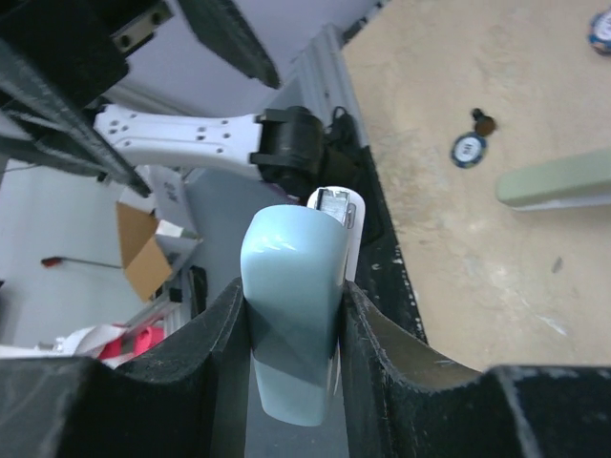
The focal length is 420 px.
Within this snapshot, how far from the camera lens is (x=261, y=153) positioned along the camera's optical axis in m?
0.455

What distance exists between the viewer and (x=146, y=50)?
66.8cm

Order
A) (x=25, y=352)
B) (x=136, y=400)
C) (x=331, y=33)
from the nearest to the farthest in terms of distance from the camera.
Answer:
(x=136, y=400), (x=331, y=33), (x=25, y=352)

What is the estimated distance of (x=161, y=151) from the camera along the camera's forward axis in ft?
1.543

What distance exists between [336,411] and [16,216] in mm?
2507

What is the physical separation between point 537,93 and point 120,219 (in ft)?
2.662

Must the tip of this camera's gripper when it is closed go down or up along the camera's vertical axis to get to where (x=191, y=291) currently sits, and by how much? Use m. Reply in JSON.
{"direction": "down", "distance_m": 0.088}

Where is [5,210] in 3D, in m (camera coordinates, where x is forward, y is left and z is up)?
(2.292, 1.692, 0.105)

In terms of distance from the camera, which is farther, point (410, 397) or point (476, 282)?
point (476, 282)

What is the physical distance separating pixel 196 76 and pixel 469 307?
59.0 cm

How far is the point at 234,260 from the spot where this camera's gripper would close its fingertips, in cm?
59.3

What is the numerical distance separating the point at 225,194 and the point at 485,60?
1.676ft

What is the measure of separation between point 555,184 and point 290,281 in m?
0.294

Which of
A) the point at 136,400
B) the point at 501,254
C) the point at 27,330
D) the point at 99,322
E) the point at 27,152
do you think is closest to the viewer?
the point at 136,400

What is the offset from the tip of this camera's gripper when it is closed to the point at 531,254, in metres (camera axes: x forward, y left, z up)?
(0.221, -0.205, 0.006)

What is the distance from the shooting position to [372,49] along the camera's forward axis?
593 millimetres

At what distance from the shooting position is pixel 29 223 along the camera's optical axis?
2336 mm

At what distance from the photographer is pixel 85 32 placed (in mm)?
186

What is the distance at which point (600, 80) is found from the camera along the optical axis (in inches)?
14.11

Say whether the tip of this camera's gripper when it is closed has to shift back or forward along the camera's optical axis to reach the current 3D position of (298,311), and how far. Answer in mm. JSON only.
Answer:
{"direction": "back", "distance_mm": 33}

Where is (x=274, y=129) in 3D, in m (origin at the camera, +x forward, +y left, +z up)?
(0.460, 0.035, 0.110)

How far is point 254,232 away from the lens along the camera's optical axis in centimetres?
11.0

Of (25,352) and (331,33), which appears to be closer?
(331,33)

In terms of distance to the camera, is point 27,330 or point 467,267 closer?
point 467,267

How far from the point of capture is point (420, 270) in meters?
0.450

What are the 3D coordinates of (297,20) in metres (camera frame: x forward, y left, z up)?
(0.670, 0.013, 0.336)

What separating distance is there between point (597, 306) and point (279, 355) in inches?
12.14
